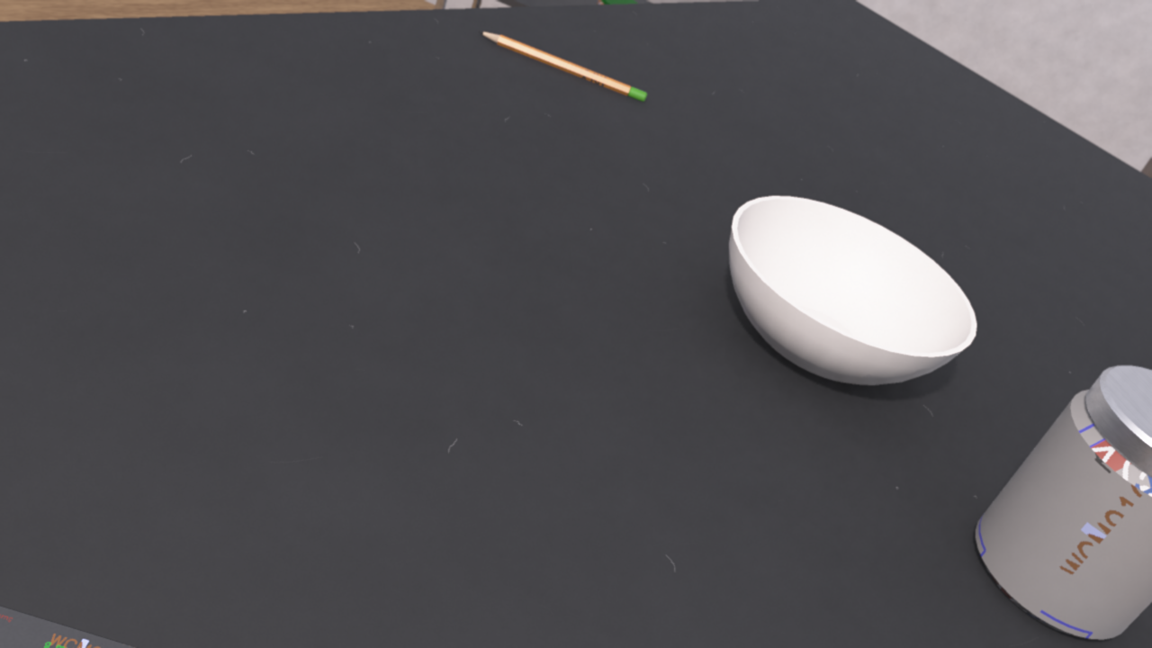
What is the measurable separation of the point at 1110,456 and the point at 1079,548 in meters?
0.046

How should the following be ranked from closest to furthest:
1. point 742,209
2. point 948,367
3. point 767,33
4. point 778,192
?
point 742,209, point 948,367, point 778,192, point 767,33

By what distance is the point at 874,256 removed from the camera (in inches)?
27.54

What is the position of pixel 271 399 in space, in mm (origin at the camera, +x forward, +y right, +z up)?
(479, -132, -33)

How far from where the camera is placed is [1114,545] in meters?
0.490

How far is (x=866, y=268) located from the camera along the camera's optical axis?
0.701 meters

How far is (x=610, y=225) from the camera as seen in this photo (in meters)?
0.699

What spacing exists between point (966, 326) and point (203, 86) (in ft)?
1.562

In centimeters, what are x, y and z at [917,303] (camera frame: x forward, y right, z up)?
(68.0, 21.1, 1.3)

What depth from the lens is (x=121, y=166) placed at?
1.898 ft

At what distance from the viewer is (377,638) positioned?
1.314 ft

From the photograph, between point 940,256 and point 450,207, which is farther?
point 940,256

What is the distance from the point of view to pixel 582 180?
0.735 meters

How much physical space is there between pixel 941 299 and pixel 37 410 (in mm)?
496

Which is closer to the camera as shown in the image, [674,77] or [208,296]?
[208,296]

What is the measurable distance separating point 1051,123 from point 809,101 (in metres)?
0.359

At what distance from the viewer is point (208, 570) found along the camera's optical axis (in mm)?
400
